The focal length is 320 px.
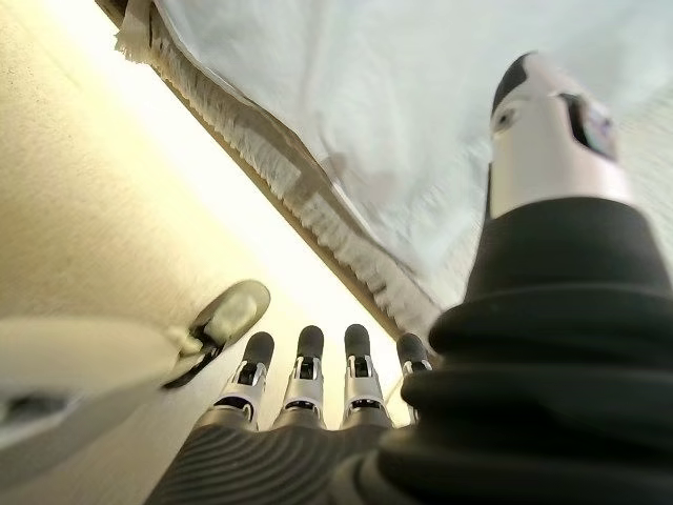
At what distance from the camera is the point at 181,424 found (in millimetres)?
436

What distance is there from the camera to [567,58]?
189 mm

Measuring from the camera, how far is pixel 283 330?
490 millimetres

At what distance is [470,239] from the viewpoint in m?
0.246

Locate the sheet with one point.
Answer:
[422,136]

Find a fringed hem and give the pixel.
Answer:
(262, 158)
